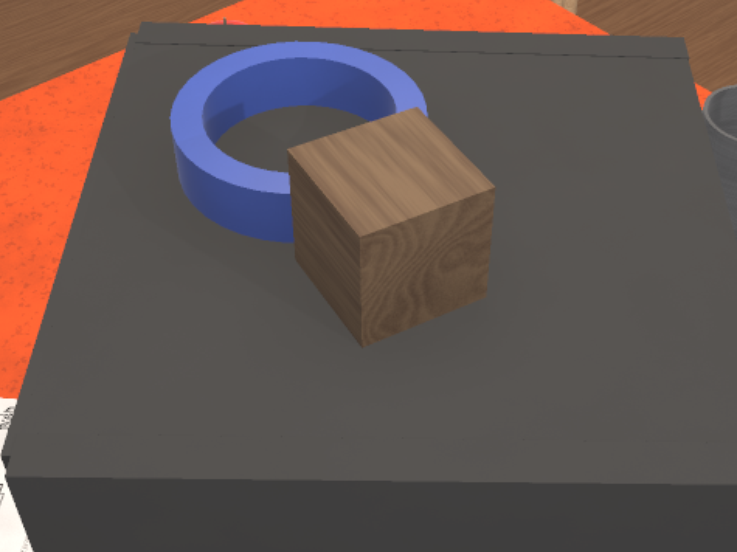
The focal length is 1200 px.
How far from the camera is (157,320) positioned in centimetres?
43.0

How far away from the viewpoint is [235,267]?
0.449 m

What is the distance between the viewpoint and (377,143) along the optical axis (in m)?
0.418

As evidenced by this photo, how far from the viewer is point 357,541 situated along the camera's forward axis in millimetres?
400

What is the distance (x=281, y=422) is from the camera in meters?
0.395

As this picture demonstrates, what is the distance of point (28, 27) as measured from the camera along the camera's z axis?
2.747 m
